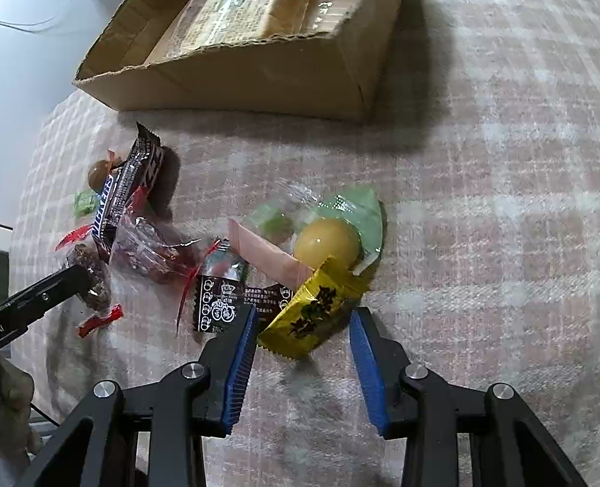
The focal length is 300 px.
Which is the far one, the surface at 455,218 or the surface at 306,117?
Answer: The surface at 306,117
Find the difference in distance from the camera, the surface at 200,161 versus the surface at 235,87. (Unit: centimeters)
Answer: 4.1 cm
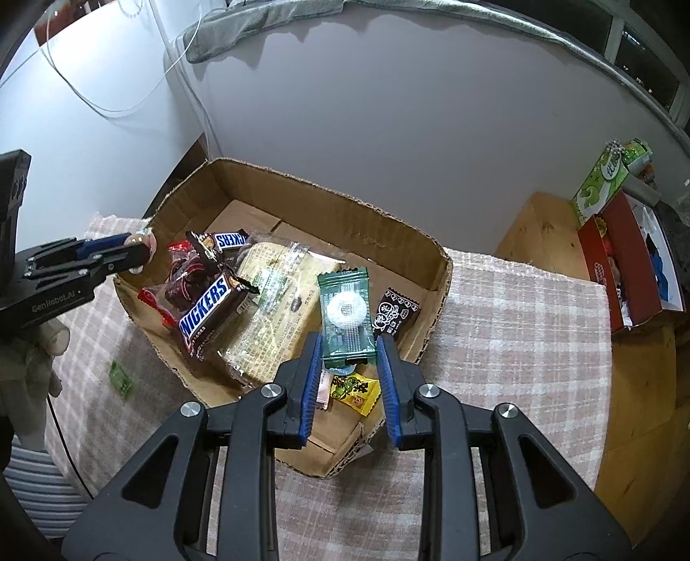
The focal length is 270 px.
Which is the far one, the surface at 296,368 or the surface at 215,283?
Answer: The surface at 215,283
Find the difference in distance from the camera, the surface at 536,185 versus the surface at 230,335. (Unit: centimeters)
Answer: 39.0 cm
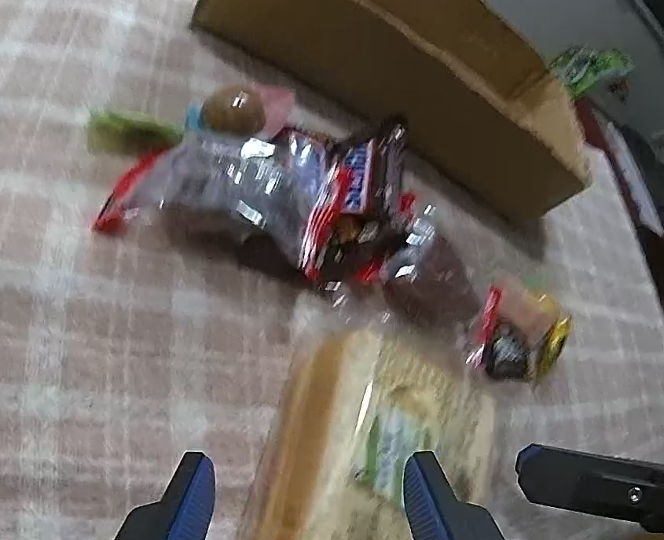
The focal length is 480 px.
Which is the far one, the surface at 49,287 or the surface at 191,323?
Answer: The surface at 191,323
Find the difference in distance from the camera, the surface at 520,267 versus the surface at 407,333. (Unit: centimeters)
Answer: 8.7 cm
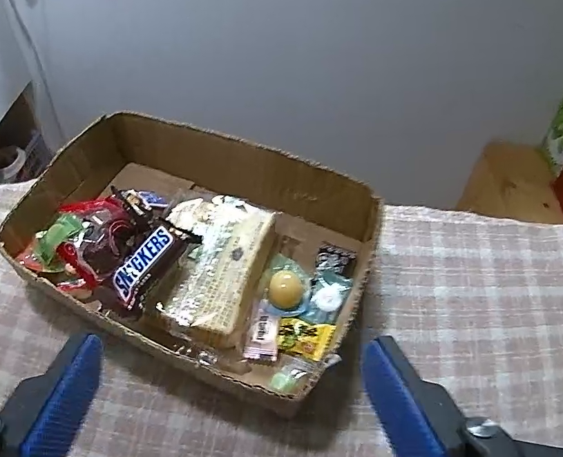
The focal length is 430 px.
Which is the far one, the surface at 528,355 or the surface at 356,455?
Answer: The surface at 528,355
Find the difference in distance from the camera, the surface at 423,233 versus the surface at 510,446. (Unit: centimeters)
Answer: 29.6 cm
